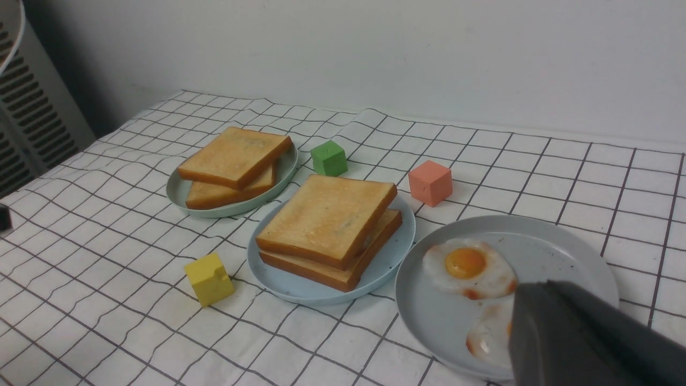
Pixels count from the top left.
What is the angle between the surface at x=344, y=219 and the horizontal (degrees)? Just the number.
7
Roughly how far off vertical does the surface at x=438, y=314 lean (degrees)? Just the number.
88
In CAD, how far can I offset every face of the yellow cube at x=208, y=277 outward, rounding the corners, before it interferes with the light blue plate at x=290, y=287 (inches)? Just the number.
1.0
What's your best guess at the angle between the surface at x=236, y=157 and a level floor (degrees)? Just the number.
0
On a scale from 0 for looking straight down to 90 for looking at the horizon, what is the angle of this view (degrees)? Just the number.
55
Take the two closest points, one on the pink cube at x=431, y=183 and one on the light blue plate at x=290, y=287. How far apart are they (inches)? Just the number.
1.2
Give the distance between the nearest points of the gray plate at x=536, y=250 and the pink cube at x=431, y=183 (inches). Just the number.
2.4
